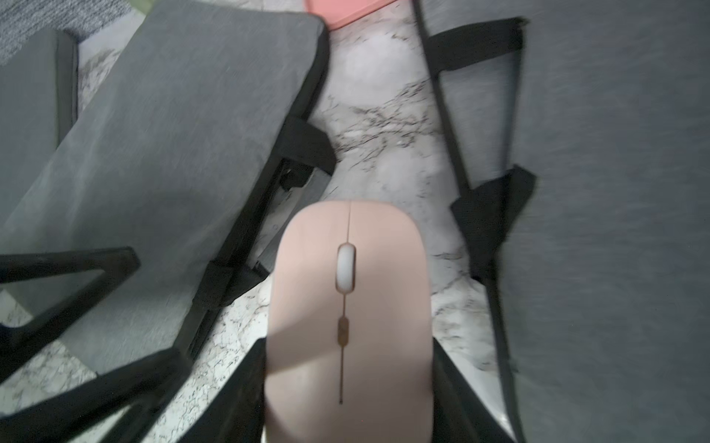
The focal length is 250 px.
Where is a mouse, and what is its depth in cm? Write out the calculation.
Pixel: (348, 329)
Opposite edges: (267, 321), (431, 321)
Apparent size = 431 - 267 = 164 px
Real size ≈ 5.8 cm
Depth = focal length × real size / apparent size = 250 × 5.8 / 164 = 8.8 cm
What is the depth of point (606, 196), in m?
0.133
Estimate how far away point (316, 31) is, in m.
0.253
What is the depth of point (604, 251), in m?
0.128
